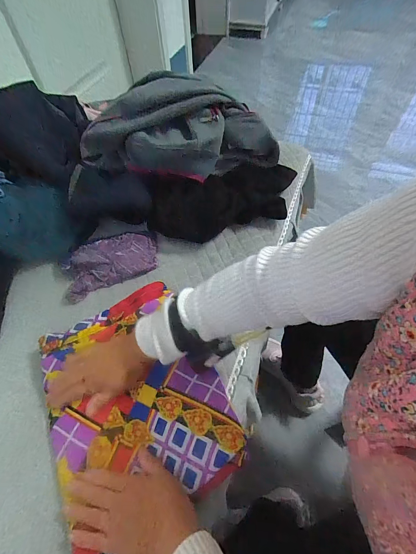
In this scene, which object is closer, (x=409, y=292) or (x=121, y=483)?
(x=409, y=292)

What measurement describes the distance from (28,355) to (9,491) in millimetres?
182

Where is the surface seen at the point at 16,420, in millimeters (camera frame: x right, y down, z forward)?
(-277, 208, 408)

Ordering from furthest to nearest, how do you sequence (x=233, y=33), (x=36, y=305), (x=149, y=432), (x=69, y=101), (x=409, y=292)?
(x=233, y=33) → (x=69, y=101) → (x=36, y=305) → (x=149, y=432) → (x=409, y=292)

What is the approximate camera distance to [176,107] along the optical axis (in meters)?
0.528

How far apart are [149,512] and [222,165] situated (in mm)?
568

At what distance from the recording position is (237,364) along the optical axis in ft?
1.475

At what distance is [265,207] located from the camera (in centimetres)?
55.9

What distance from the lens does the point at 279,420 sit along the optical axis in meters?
0.755

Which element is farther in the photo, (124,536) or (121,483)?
(121,483)

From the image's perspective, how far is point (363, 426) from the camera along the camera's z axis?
0.732 feet

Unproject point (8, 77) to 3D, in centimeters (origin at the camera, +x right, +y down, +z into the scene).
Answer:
(-65.1, -65.1, 91.7)

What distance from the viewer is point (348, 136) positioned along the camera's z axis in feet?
3.848

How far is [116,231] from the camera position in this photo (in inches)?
21.97

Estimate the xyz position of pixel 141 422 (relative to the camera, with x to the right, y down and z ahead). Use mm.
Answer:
(-91, 199, 384)

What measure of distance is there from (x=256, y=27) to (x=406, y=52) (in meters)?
1.181

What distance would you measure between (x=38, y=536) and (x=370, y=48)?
145.3 cm

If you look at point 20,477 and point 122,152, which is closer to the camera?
point 20,477

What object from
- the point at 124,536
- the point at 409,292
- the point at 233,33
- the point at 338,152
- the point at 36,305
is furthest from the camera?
the point at 233,33

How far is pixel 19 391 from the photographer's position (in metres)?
0.431

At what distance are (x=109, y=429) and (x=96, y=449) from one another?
0.026 meters

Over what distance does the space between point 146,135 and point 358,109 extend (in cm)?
98.7

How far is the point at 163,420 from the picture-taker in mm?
377
